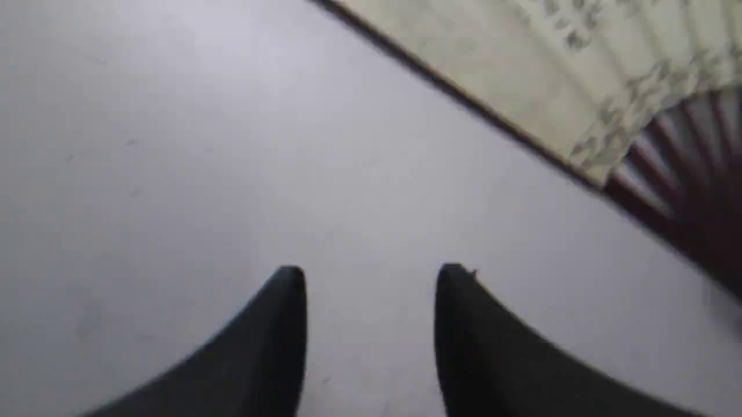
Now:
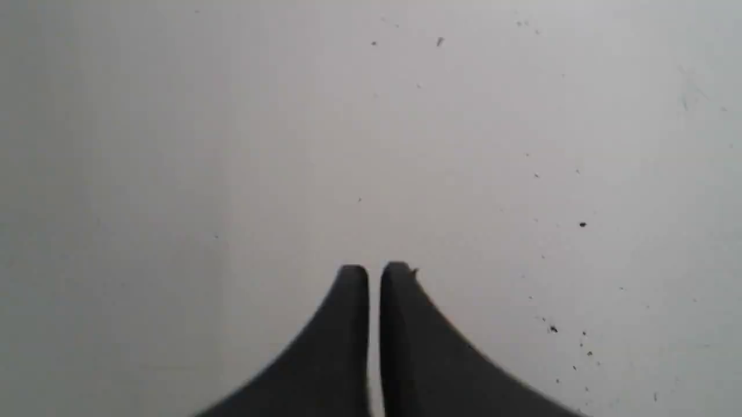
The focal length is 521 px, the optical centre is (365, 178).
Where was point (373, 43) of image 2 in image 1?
out of view
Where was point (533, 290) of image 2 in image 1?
out of view
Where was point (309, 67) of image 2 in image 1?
out of view
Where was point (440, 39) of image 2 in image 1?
out of view
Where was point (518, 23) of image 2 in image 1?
out of view
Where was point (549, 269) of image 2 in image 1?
out of view
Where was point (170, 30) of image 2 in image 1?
out of view
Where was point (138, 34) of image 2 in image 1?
out of view
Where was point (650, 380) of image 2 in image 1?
out of view
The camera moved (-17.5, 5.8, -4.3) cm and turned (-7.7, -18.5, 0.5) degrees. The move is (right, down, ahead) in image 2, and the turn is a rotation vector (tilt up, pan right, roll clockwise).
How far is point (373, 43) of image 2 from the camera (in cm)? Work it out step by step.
In image 1: out of view, so can't triangulate
Depth ≈ 23.5 cm
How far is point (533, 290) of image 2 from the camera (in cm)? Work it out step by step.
In image 1: out of view, so can't triangulate
Depth ≈ 24.5 cm
